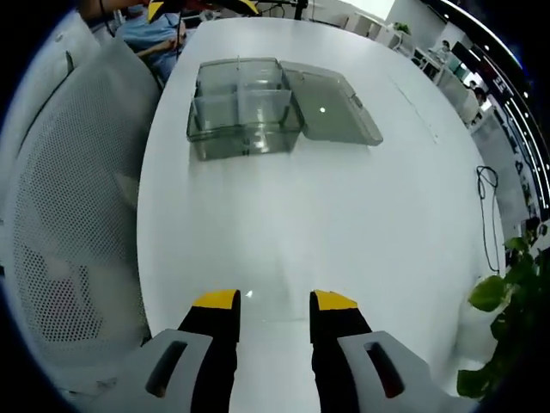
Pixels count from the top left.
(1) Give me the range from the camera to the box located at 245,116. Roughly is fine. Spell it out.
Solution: twenty centimetres
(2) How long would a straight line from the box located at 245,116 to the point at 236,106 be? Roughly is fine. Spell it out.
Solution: two centimetres
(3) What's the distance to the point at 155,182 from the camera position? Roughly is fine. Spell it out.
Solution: seventeen centimetres
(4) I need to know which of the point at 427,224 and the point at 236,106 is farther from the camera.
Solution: the point at 427,224
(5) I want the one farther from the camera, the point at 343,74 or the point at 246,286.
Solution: the point at 343,74
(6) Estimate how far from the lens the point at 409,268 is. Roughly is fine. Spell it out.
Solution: eighteen centimetres
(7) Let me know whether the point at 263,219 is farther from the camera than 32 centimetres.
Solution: no
